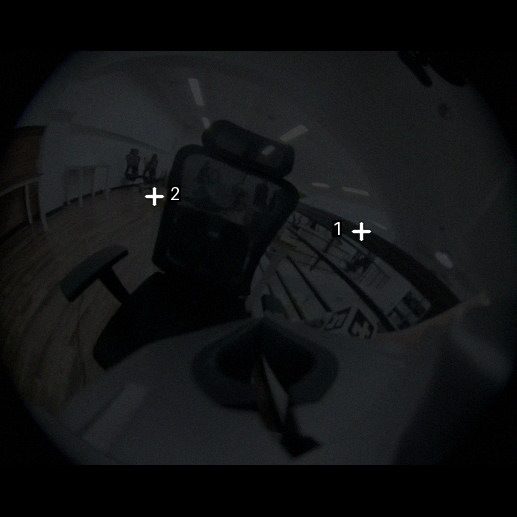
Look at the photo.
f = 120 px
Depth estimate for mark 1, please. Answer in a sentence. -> That's 0.43 m.
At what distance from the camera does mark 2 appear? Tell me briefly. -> 0.39 m.
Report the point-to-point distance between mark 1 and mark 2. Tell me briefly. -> Around 0.92 m.
